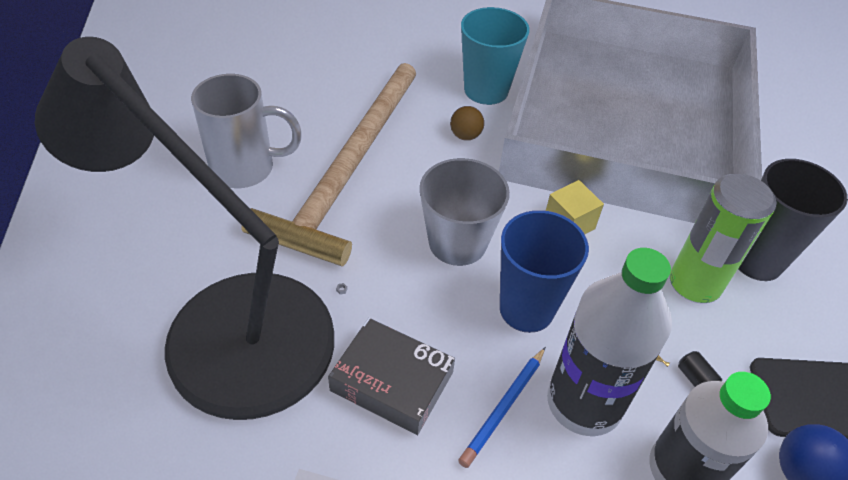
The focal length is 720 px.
Is the bottle near (713, 430) nearer to the point the photo was taken from than the can near (722, 237)? Reply YES or NO. YES.
Which object, the spot at (731, 256) or the spot at (94, 28), has more distance to the camera? The spot at (94, 28).
What's the camera's distance to the block near (577, 205), in mm? 734mm.
Which of the two, the spot at (29, 27) or the spot at (349, 57), is further from the camera? The spot at (29, 27).
